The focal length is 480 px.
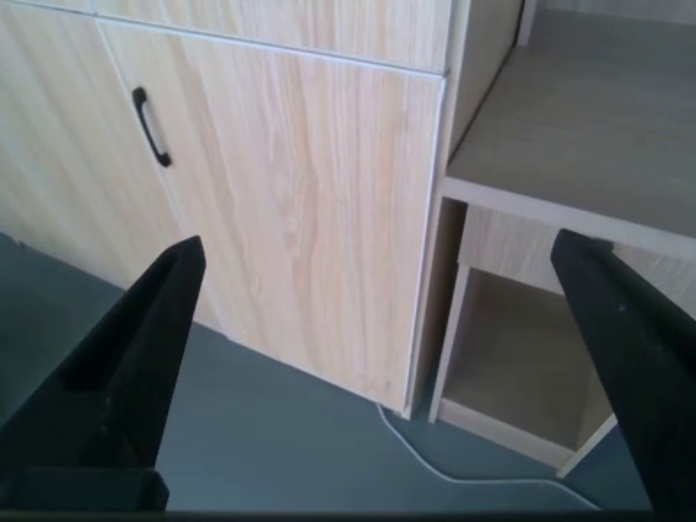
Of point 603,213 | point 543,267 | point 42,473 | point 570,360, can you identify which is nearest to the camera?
point 42,473

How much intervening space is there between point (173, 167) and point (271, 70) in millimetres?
271

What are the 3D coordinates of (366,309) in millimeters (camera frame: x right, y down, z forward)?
(30, 80, 759)

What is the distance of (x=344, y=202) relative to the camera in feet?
2.002

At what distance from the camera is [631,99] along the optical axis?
597mm

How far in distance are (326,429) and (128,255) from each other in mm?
565

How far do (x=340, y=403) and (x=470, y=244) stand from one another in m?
0.586

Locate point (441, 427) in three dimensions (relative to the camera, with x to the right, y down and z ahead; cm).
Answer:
(20.1, 35.7, 101.1)

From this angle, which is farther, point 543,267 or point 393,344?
point 393,344

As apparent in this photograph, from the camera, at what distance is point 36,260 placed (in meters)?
1.263

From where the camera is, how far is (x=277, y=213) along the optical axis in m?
0.680

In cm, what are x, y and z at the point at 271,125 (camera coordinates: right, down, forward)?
(-9.0, -16.0, 56.7)

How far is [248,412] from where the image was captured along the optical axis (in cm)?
102.9

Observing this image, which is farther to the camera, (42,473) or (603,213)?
(603,213)

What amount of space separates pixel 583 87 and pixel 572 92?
2.0 cm

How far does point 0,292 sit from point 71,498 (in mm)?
1435

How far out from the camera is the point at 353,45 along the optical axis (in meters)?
0.459

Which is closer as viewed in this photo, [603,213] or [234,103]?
[603,213]

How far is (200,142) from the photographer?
0.640 metres

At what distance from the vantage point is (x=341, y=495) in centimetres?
92.8

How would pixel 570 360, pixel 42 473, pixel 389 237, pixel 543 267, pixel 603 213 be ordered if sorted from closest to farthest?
pixel 42 473 < pixel 603 213 < pixel 543 267 < pixel 389 237 < pixel 570 360

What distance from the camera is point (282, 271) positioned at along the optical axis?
78.1 centimetres

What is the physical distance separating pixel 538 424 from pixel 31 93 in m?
1.051
